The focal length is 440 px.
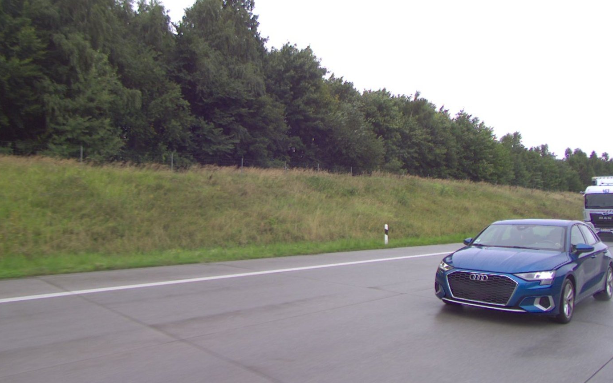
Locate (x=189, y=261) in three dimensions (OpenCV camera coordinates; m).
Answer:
(-3.47, 2.01, 12.77)

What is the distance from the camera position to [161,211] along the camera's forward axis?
60.2 feet

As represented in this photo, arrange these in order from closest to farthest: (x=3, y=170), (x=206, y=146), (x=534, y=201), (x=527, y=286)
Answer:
(x=527, y=286), (x=3, y=170), (x=206, y=146), (x=534, y=201)

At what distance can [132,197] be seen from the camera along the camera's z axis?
18726 millimetres

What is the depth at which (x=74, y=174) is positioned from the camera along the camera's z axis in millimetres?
19313

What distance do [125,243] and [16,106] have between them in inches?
959

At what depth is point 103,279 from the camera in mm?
9256

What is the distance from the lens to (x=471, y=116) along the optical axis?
82.8 meters

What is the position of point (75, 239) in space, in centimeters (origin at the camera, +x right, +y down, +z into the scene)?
(-780, 153, 1411)

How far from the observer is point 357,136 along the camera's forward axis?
51.3m

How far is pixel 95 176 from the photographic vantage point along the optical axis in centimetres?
1958

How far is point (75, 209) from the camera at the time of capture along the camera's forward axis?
16129mm

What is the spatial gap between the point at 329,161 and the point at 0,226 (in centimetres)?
4032

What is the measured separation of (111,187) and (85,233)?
4775 millimetres

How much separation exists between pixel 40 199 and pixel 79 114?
13774mm

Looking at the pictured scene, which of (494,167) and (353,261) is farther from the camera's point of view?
(494,167)

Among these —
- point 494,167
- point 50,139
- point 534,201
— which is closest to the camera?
point 50,139

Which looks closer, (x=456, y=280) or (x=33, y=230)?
(x=456, y=280)

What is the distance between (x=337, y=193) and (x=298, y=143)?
17959mm

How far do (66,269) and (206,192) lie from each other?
12334mm

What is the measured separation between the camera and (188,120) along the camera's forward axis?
108ft

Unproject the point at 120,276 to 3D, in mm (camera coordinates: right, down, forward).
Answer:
(-4300, 1892, 9752)

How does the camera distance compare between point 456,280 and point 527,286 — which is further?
point 456,280
